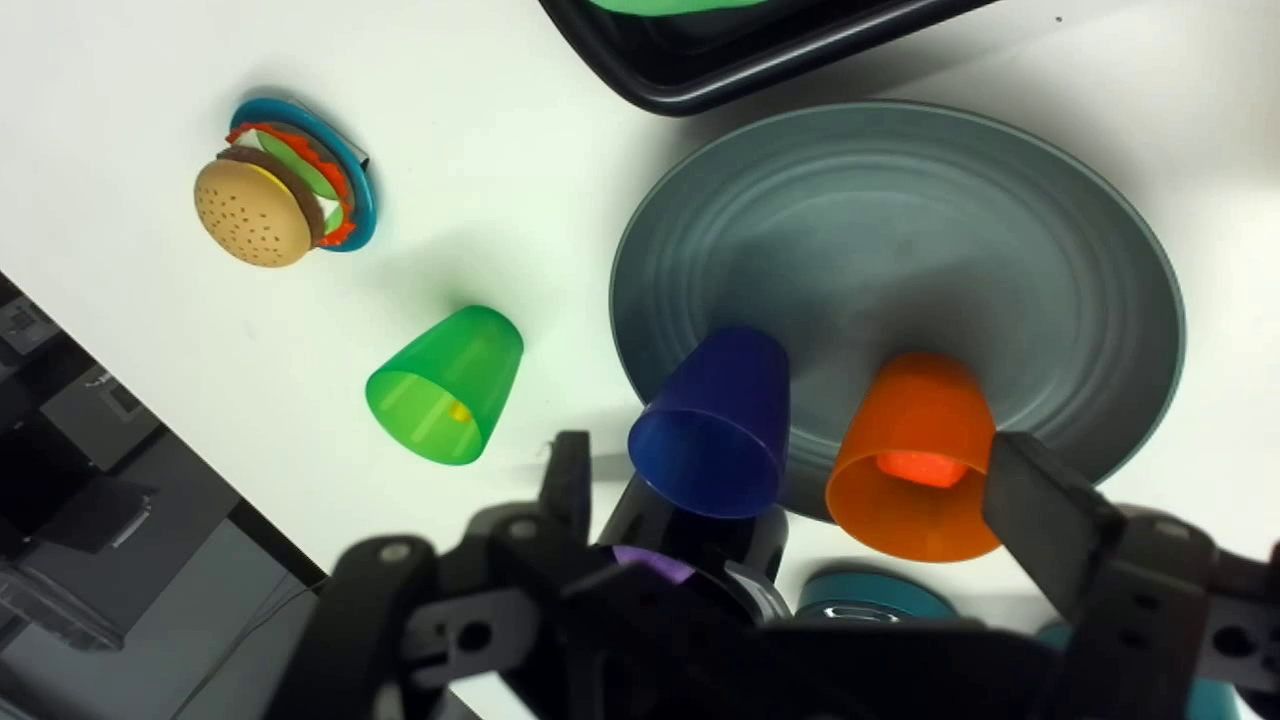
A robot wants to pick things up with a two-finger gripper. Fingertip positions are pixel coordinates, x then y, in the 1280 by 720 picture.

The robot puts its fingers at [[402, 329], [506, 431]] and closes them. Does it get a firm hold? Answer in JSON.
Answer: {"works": true}

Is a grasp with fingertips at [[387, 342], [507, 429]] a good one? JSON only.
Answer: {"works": true}

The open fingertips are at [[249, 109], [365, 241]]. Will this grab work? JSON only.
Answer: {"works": false, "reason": "slips"}

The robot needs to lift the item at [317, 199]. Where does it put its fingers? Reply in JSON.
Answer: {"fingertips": [[218, 132], [330, 255]]}

